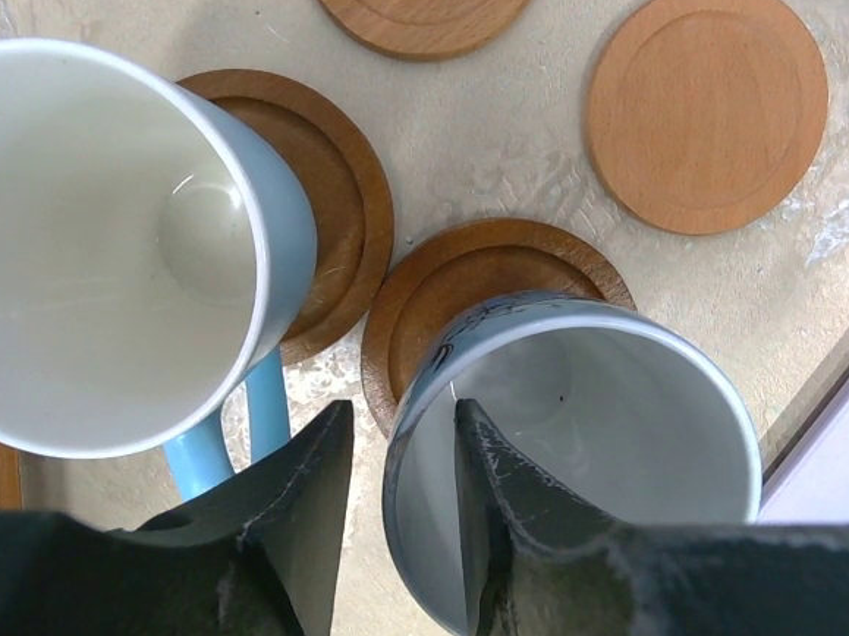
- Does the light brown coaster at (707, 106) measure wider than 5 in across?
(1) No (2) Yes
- (1)
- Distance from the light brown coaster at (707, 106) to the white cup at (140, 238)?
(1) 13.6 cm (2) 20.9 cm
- (2)
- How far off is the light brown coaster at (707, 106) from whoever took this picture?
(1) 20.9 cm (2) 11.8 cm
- (1)
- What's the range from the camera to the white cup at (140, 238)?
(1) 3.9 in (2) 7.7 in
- (2)
